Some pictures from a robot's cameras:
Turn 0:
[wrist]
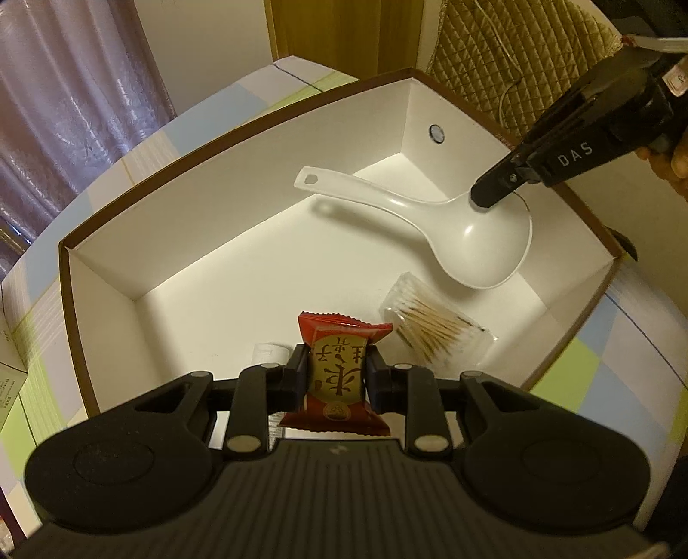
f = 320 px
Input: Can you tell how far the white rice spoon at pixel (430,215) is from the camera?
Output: Approx. 21.7 cm
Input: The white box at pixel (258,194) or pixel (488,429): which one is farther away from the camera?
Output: The white box at pixel (258,194)
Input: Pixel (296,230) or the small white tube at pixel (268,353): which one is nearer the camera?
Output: The small white tube at pixel (268,353)
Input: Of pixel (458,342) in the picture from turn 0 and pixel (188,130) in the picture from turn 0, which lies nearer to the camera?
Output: Pixel (458,342) in the picture from turn 0
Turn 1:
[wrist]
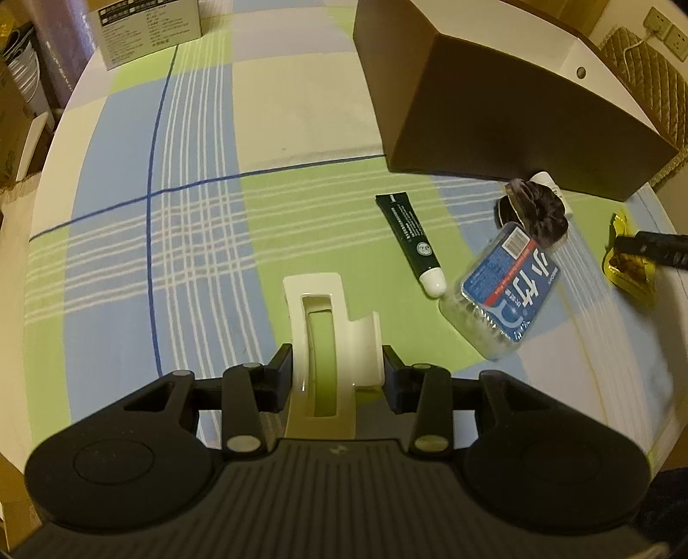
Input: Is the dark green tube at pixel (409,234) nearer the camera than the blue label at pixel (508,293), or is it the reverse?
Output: The blue label
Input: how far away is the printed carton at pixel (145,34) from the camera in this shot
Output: Approx. 25.0 cm
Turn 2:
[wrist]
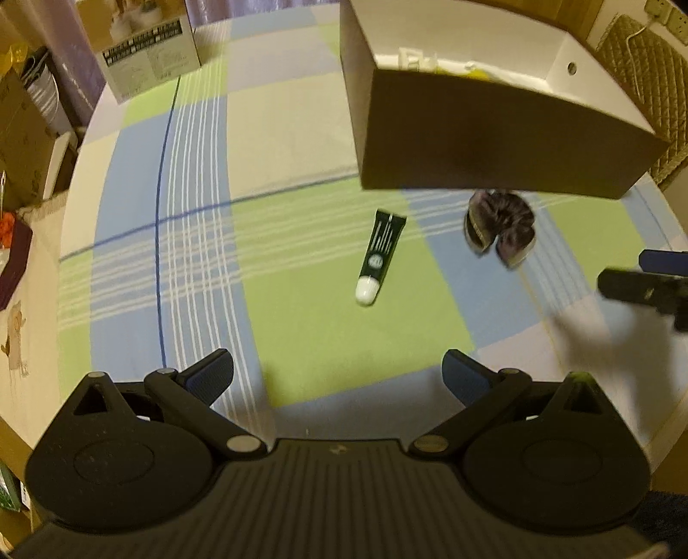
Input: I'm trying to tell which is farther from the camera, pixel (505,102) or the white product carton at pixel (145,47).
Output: The white product carton at pixel (145,47)
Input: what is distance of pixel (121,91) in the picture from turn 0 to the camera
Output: Approx. 87.6 cm
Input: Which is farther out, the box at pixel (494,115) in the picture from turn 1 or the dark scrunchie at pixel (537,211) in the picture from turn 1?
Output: The dark scrunchie
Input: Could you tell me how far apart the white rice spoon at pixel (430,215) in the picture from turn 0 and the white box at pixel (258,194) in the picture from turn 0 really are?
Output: Approx. 15.1 cm
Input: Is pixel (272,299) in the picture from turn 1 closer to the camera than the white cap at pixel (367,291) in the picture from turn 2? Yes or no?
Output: Yes
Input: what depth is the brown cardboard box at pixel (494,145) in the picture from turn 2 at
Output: Approx. 21.8 cm
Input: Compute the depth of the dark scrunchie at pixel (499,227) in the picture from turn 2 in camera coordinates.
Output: Approx. 22.4 cm
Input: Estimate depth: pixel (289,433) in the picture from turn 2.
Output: Approx. 18.8 cm
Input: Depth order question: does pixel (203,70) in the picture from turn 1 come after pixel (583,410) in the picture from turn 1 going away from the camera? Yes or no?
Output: Yes
